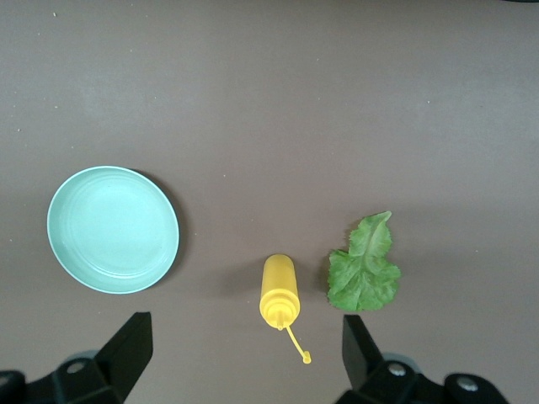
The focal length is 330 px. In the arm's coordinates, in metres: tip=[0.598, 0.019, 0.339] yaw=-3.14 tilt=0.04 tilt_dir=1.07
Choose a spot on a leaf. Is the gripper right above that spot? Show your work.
Leaf: at (362, 279)
Where the gripper would land: (266, 208)
Gap right in the picture ≈ 0.148 m
Gap up in the picture ≈ -0.113 m
Picture right, in the arm's axes = (cos(yaw), sin(yaw)) = (cos(-3.14), sin(-3.14)) = (-1.000, -0.002)
Picture up, in the arm's axes = (-sin(yaw), cos(yaw)) = (0.002, -1.000)
Move = gap right × picture right + gap up × picture up = 0.148 × (-1.000, -0.002) + (-0.113) × (0.002, -1.000) = (-0.148, 0.113) m
Goal = tip + move = (0.598, 0.019) + (-0.148, 0.113) = (0.450, 0.132) m
Distance to move = √((-0.148)² + 0.113²) = 0.186 m
Lined up (within 0.02 m)? 0.186 ≥ 0.02, so no
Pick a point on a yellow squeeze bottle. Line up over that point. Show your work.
Yellow squeeze bottle: at (280, 300)
Where the gripper would land: (266, 208)
Gap right in the picture ≈ 0.018 m
Gap up in the picture ≈ -0.083 m
Picture right, in the arm's axes = (cos(yaw), sin(yaw)) = (cos(-3.14), sin(-3.14)) = (-1.000, -0.002)
Picture up, in the arm's axes = (-sin(yaw), cos(yaw)) = (0.002, -1.000)
Move = gap right × picture right + gap up × picture up = 0.018 × (-1.000, -0.002) + (-0.083) × (0.002, -1.000) = (-0.018, 0.083) m
Goal = tip + move = (0.598, 0.019) + (-0.018, 0.083) = (0.580, 0.102) m
Distance to move = √((-0.018)² + 0.083²) = 0.085 m
Lined up before the move (within 0.02 m)? 0.085 ≥ 0.02, so no
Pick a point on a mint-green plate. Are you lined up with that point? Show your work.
Mint-green plate: at (113, 229)
Where the gripper would land: (266, 208)
Gap right in the picture ≈ -0.239 m
Gap up in the picture ≈ -0.030 m
Picture right, in the arm's axes = (cos(yaw), sin(yaw)) = (cos(-3.14), sin(-3.14)) = (-1.000, -0.002)
Picture up, in the arm's axes = (-sin(yaw), cos(yaw)) = (0.002, -1.000)
Move = gap right × picture right + gap up × picture up = -0.239 × (-1.000, -0.002) + (-0.030) × (0.002, -1.000) = (0.239, 0.030) m
Goal = tip + move = (0.598, 0.019) + (0.239, 0.030) = (0.837, 0.049) m
Distance to move = √(0.239² + 0.030²) = 0.241 m
Lined up (within 0.02 m)? 0.241 ≥ 0.02, so no
